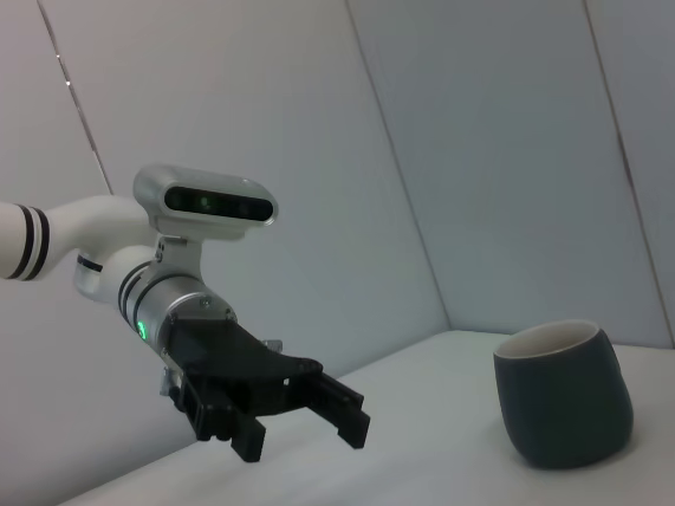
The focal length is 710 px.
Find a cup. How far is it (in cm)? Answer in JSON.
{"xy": [562, 395], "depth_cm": 50.3}
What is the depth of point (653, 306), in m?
0.687
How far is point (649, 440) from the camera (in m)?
0.519
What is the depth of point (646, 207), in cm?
65.3
